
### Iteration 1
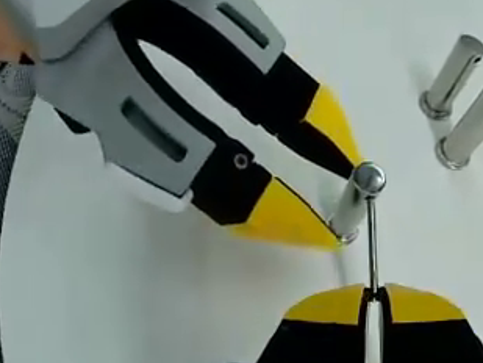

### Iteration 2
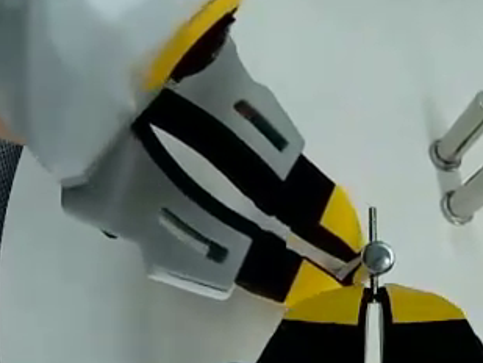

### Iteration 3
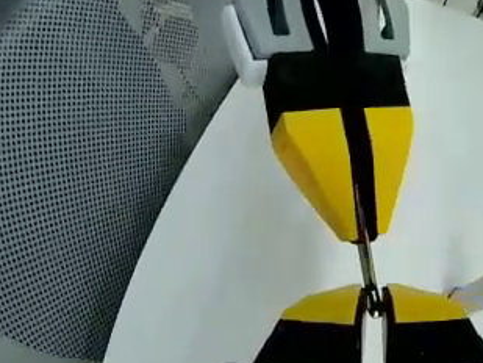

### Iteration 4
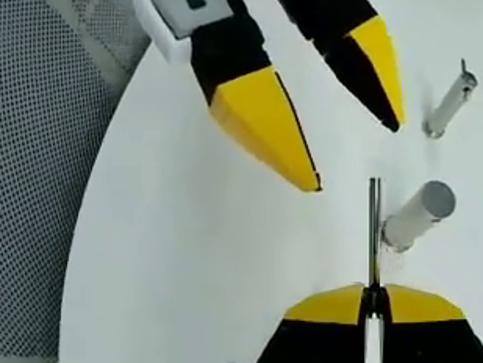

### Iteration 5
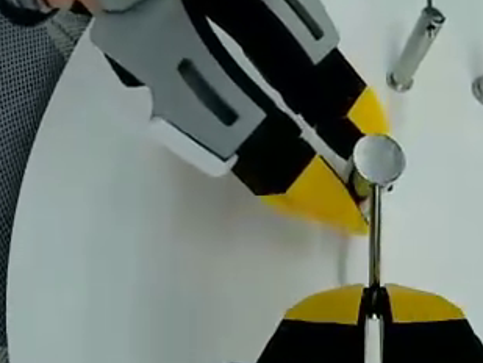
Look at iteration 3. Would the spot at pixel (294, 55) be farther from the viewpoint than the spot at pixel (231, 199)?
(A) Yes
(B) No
(B)
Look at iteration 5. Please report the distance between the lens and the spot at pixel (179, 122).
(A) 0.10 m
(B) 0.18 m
(A)
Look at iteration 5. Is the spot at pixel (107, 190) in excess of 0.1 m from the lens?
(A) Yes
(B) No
(A)
